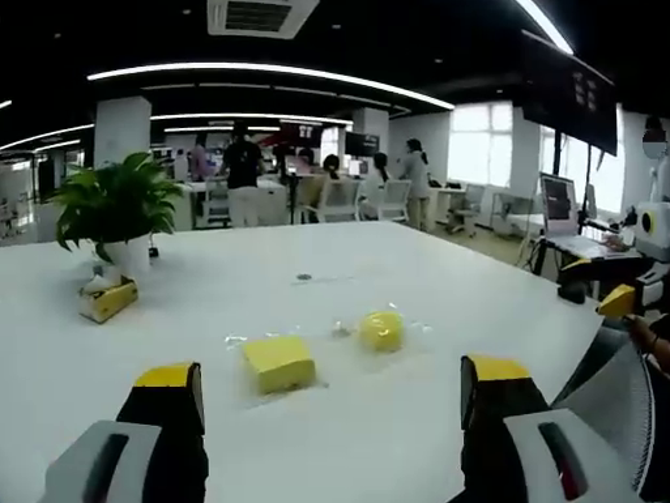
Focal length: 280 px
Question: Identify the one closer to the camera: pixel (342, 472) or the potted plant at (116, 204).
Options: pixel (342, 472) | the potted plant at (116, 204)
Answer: pixel (342, 472)

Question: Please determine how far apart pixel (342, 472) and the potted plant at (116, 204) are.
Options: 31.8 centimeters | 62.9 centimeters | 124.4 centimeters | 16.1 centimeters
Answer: 62.9 centimeters

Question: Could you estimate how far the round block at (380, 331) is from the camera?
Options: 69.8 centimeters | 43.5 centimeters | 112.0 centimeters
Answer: 43.5 centimeters

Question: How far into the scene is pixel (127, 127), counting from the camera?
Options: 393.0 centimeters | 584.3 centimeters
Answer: 393.0 centimeters

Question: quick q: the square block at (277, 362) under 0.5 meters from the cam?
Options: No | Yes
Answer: Yes

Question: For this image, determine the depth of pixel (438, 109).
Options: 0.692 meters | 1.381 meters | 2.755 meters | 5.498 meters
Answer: 5.498 meters

